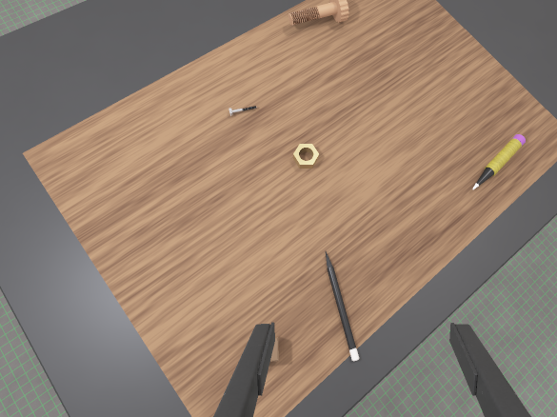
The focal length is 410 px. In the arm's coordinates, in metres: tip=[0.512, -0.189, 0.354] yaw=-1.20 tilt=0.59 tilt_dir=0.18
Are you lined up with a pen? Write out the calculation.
Pen: pixel (342, 309)
Spot straight below the gripper: (313, 327)
Gap right in the picture ≈ 0.029 m
Gap up in the picture ≈ 0.017 m
Picture right, in the arm's axes = (cos(yaw), sin(yaw)) = (cos(-1.20), sin(-1.20)) = (0.362, -0.932)
Picture up, in the arm's axes = (-sin(yaw), cos(yaw)) = (0.932, 0.362)
Move = gap right · picture right + gap up · picture up = 0.029 · (0.362, -0.932) + 0.017 · (0.932, 0.362) = (0.026, -0.021) m
Target = tip + move = (0.512, -0.189) + (0.026, -0.021) = (0.538, -0.210) m
Distance to move = √(0.026² + (-0.021)²) = 0.033 m
Lined up (within 0.02 m)? 0.033 ≥ 0.02, so no
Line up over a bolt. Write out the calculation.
Bolt: pixel (240, 109)
Spot straight below the gripper: (313, 327)
Gap right in the picture ≈ -0.094 m
Gap up in the picture ≈ 0.239 m
Picture right, in the arm's axes = (cos(yaw), sin(yaw)) = (cos(-1.20), sin(-1.20)) = (0.362, -0.932)
Picture up, in the arm's axes = (-sin(yaw), cos(yaw)) = (0.932, 0.362)
Move = gap right · picture right + gap up · picture up = -0.094 · (0.362, -0.932) + 0.239 · (0.932, 0.362) = (0.189, 0.174) m
Target = tip + move = (0.512, -0.189) + (0.189, 0.174) = (0.701, -0.015) m
Distance to move = √(0.189² + 0.174²) = 0.257 m
Already lined up (within 0.02 m)? 0.257 ≥ 0.02, so no
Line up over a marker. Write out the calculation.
Marker: pixel (501, 159)
Spot straight below the gripper: (313, 327)
Gap right in the picture ≈ 0.224 m
Gap up in the picture ≈ 0.192 m
Picture right, in the arm's axes = (cos(yaw), sin(yaw)) = (cos(-1.20), sin(-1.20)) = (0.362, -0.932)
Picture up, in the arm's axes = (-sin(yaw), cos(yaw)) = (0.932, 0.362)
Move = gap right · picture right + gap up · picture up = 0.224 · (0.362, -0.932) + 0.192 · (0.932, 0.362) = (0.260, -0.139) m
Target = tip + move = (0.512, -0.189) + (0.260, -0.139) = (0.772, -0.328) m
Distance to move = √(0.260² + (-0.139)²) = 0.295 m
Already lined up (within 0.02 m)? 0.295 ≥ 0.02, so no
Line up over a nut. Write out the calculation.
Nut: pixel (306, 148)
Spot straight below the gripper: (313, 327)
Gap right in the picture ≈ -0.015 m
Gap up in the picture ≈ 0.194 m
Picture right, in the arm's axes = (cos(yaw), sin(yaw)) = (cos(-1.20), sin(-1.20)) = (0.362, -0.932)
Picture up, in the arm's axes = (-sin(yaw), cos(yaw)) = (0.932, 0.362)
Move = gap right · picture right + gap up · picture up = -0.015 · (0.362, -0.932) + 0.194 · (0.932, 0.362) = (0.175, 0.084) m
Target = tip + move = (0.512, -0.189) + (0.175, 0.084) = (0.687, -0.105) m
Distance to move = √(0.175² + 0.084²) = 0.194 m
Already lined up (within 0.02 m)? 0.194 ≥ 0.02, so no
